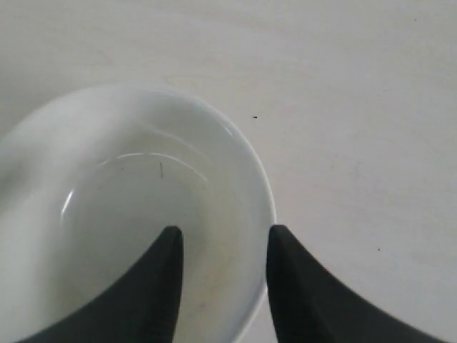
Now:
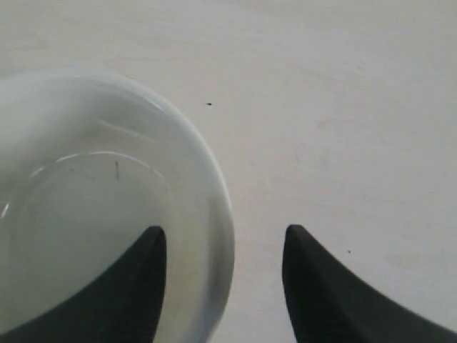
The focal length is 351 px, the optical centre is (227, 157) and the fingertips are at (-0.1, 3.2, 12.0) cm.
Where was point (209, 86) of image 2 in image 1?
[255, 101]
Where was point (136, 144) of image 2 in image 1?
[182, 148]
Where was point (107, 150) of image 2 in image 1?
[155, 152]
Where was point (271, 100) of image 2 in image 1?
[310, 115]
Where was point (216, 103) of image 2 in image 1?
[261, 116]
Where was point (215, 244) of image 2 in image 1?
[253, 236]
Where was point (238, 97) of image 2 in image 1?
[281, 111]
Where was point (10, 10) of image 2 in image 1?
[80, 31]
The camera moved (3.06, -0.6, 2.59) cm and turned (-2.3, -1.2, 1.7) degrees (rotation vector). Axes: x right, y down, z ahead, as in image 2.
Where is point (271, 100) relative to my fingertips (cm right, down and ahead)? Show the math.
Same point in image 1: (310, 115)
Lens distortion: small
With the camera's turn undone = (310, 115) rotated by (2.3, 1.2, -1.7) degrees = (317, 98)
Shift in x = 317 − 271 = 46 px
Pixels from centre = 317 − 227 = 90 px
Depth = (focal length × move right − pixels from centre × move ahead) ÷ shift = (351 × 3.06 − 90 × 2.59) ÷ 46 = (1074.06 − 233.1) ÷ 46 = 840.96 ÷ 46 = 18.3 cm
Right of the camera = (x − centre x) × depth ÷ focal length = (271 − 227) × 18.3 ÷ 351 = 2.3 cm
Down from the camera = (y − centre y) × depth ÷ focal length = (100 − 157) × 18.3 ÷ 351 = -3.0 cm
Offset = (right, down, depth) − fingertips = (2.3, -3.0, 18.3) − (-0.1, 3.2, 12.0) = (2.4, -6.2, 6.3) cm
Between the fingers? no
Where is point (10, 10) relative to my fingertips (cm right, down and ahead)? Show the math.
Same point in image 1: (80, 31)
Lens distortion: small
With the camera's turn undone = (80, 31) rotated by (2.3, 1.2, -1.7) degrees = (83, 20)
Shift in x = 83 − 10 = 73 px
Pixels from centre = 83 − 227 = -144 px
Depth = (focal length × move right − pixels from centre × move ahead) ÷ shift = (351 × 3.06 − (-144) × 2.59) ÷ 73 = (1074.06 − (-372.96)) ÷ 73 = 1447.02 ÷ 73 = 19.8 cm
Right of the camera = (x − centre x) × depth ÷ focal length = (10 − 227) × 19.8 ÷ 351 = -12.2 cm
Down from the camera = (y − centre y) × depth ÷ focal length = (10 − 157) × 19.8 ÷ 351 = -8.3 cm
Offset = (right, down, depth) − fingertips = (-12.2, -8.3, 19.8) − (-0.1, 3.2, 12.0) = (-12.1, -11.5, 7.8) cm
Between the fingers? no
